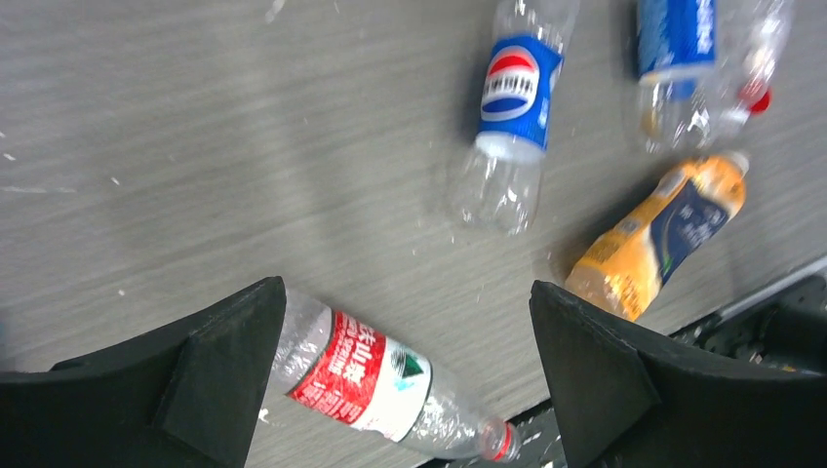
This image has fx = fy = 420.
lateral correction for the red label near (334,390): left
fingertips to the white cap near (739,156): 405 millimetres
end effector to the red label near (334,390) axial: 14 millimetres
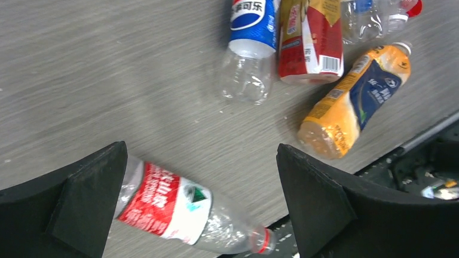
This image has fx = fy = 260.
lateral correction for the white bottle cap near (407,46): right
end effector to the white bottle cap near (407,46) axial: 228 millimetres
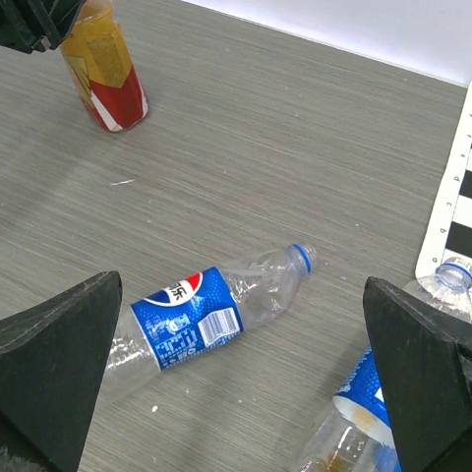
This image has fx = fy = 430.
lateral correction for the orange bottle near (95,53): left
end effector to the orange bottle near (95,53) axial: 318 millimetres
